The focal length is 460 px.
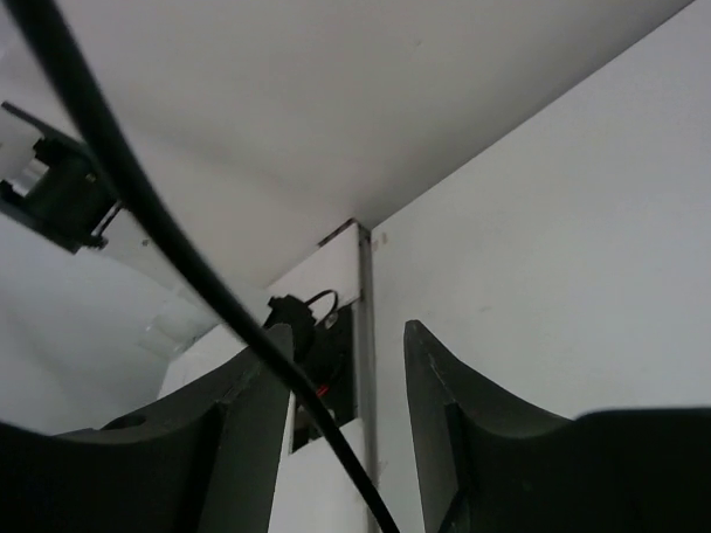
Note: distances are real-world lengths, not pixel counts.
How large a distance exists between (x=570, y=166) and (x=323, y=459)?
453 mm

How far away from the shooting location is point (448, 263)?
1.945 feet

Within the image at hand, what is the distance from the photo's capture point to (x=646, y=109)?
501 mm

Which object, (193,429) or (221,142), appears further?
(221,142)

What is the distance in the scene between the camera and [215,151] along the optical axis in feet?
2.494

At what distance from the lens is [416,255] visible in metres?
0.652

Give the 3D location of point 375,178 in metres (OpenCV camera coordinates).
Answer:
(0.036, -0.154, 0.806)

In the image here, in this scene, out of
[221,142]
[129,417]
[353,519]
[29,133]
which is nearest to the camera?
[129,417]

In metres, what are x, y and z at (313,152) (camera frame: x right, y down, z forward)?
(-0.068, -0.189, 0.770)

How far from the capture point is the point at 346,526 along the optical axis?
18.28 inches

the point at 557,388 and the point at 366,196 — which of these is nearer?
the point at 557,388

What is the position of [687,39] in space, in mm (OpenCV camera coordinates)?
(380, -261, 518)

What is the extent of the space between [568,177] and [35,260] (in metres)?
1.003

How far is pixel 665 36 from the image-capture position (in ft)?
1.787

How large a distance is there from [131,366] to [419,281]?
893 millimetres

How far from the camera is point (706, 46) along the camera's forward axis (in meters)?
0.491

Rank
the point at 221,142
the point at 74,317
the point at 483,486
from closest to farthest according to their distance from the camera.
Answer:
1. the point at 483,486
2. the point at 221,142
3. the point at 74,317

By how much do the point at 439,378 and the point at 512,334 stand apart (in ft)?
1.290

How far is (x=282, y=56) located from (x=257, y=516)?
683 millimetres

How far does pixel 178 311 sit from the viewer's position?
3.438 ft

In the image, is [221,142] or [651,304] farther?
[221,142]

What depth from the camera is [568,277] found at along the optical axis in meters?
0.449

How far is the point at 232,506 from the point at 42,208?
0.442 meters
